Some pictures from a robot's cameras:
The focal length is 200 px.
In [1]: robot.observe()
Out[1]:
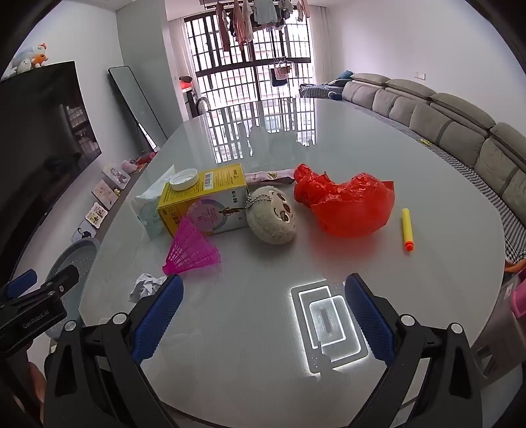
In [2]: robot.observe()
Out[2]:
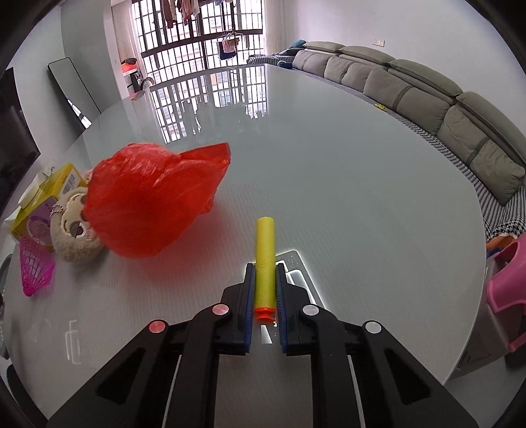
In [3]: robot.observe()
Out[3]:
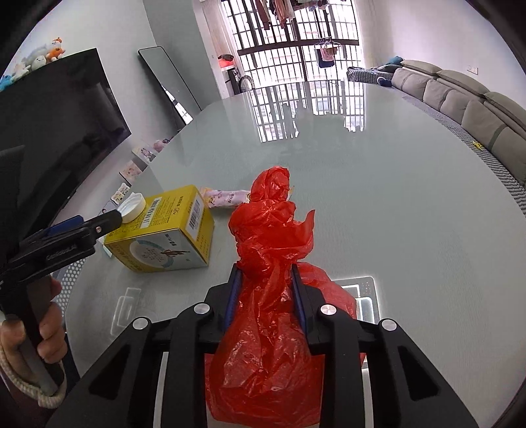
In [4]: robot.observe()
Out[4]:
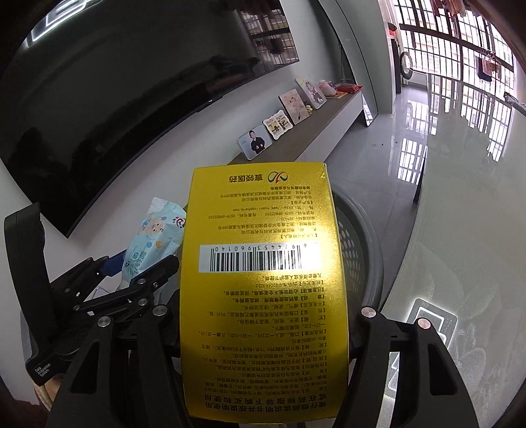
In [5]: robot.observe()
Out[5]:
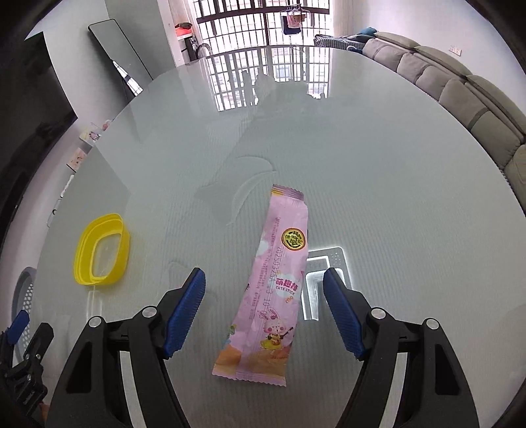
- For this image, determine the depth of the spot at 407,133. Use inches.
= 8.6
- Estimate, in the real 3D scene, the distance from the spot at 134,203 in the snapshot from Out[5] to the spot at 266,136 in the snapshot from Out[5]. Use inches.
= 6.7
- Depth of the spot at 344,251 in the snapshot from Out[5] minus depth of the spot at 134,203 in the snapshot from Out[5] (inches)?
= -2.0
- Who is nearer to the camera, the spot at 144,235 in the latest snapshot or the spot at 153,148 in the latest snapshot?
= spot at 144,235 in the latest snapshot
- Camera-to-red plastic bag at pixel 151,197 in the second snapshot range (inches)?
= 3.5
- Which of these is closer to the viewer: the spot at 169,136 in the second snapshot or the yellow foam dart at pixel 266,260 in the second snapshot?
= yellow foam dart at pixel 266,260 in the second snapshot
